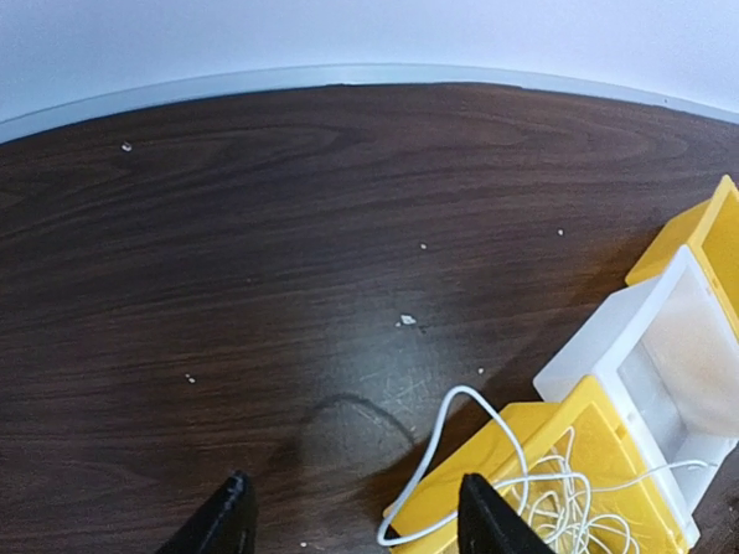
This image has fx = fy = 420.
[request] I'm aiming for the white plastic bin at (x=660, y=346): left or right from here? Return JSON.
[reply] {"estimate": "right"}
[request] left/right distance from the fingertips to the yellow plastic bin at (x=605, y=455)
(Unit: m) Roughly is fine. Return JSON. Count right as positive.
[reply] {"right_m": 0.13}
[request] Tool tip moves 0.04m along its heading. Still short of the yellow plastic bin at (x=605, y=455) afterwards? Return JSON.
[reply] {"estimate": true}
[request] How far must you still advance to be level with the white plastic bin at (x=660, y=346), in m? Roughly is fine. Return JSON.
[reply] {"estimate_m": 0.15}
